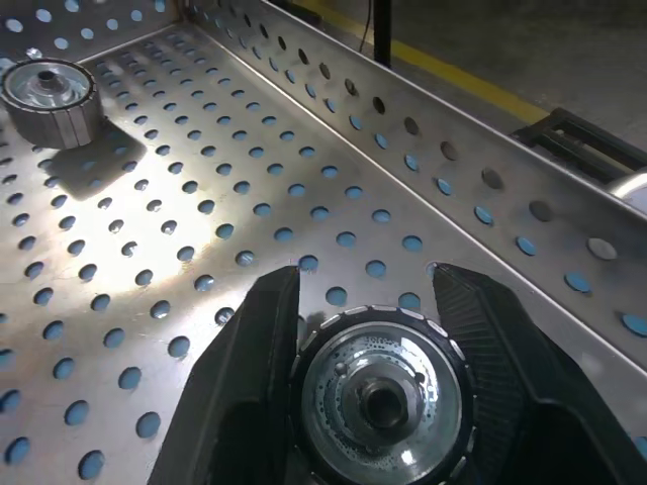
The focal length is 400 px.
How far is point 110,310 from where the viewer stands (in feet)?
0.412

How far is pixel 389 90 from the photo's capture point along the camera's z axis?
0.421ft

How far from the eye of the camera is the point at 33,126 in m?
0.160

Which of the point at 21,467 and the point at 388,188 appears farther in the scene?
the point at 388,188

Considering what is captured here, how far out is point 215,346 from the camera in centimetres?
7.4

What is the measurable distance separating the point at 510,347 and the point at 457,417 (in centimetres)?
2.1

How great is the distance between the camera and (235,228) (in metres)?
0.141

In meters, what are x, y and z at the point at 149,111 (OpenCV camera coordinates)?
(-0.083, -0.065, 0.189)

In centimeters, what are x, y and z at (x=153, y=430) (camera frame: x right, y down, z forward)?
(-4.4, 4.8, 10.2)

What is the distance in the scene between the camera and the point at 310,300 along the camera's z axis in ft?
0.391

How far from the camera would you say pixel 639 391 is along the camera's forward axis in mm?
95

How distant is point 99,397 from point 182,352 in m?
0.025

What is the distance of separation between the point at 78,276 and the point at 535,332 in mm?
139

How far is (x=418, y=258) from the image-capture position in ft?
0.410

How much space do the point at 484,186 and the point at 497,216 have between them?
10 millimetres

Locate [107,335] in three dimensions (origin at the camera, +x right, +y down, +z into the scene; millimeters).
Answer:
(-65, 28, 121)

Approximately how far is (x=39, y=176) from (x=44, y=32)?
0.319ft

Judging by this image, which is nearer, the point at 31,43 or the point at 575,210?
the point at 575,210

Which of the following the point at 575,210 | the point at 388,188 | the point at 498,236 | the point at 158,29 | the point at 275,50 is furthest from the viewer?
the point at 158,29

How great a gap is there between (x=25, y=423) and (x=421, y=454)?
0.344 ft

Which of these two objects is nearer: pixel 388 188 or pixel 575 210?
pixel 575 210

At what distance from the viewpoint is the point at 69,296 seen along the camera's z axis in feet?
0.428

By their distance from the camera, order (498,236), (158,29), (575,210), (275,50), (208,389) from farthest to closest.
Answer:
(158,29)
(275,50)
(498,236)
(575,210)
(208,389)
